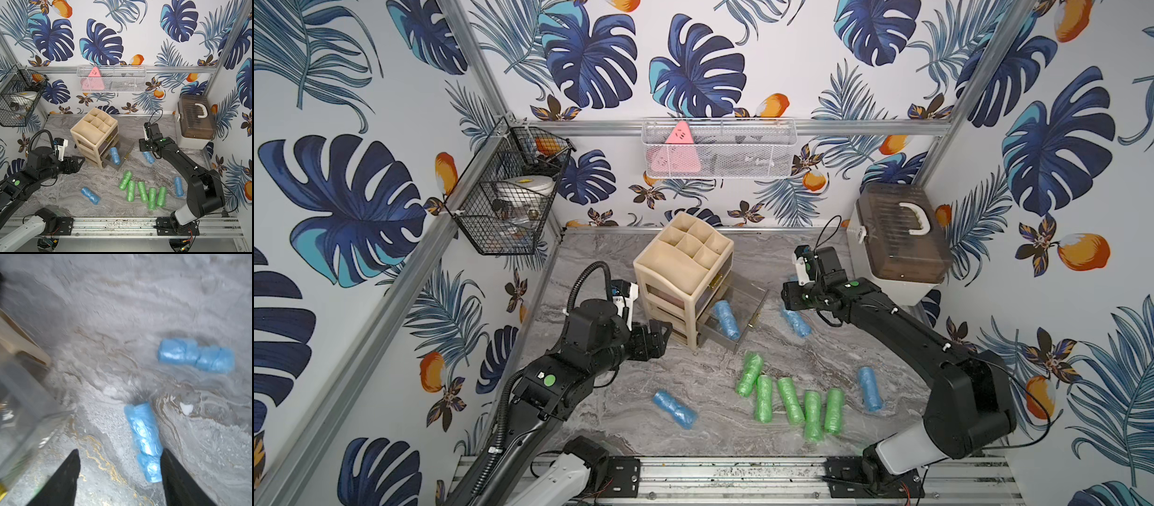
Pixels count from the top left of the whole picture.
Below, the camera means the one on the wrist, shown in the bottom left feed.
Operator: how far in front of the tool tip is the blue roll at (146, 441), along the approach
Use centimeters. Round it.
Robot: About 8 cm
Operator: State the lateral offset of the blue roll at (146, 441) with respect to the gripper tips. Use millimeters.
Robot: 33 mm to the right
